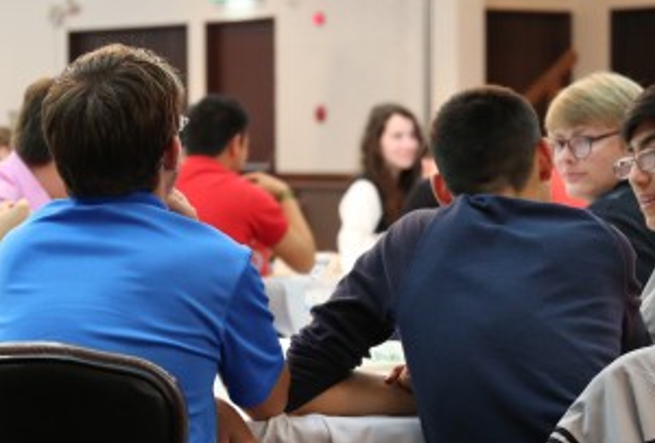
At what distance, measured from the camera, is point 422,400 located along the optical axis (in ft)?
9.60

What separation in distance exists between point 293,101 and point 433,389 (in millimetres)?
12041

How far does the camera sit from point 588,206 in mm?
3928

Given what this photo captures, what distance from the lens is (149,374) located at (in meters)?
2.48

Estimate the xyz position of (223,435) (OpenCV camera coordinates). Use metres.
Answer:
(-0.16, 0.33, 2.92)

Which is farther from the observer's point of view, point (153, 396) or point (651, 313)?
point (651, 313)

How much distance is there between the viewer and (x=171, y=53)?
52.4 feet

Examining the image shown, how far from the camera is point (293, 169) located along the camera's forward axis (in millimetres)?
14897

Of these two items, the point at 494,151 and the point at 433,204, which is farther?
the point at 433,204

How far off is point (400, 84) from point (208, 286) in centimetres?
1134

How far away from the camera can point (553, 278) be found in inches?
113

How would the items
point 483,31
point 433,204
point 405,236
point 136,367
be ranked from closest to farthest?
1. point 136,367
2. point 405,236
3. point 433,204
4. point 483,31

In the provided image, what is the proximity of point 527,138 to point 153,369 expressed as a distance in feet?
2.78

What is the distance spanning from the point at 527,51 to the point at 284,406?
1162cm

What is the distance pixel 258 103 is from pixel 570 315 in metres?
12.5

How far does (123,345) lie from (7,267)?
258 millimetres

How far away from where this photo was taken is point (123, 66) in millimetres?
2789

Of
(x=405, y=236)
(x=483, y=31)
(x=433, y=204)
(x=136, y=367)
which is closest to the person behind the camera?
(x=136, y=367)

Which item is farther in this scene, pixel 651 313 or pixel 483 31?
pixel 483 31

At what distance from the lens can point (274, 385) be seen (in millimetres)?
2860

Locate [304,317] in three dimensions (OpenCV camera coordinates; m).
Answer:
(-0.06, 0.27, 5.37)

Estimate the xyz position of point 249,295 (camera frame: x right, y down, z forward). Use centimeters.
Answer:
(-11, 11, 279)

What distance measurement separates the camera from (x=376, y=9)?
46.6ft
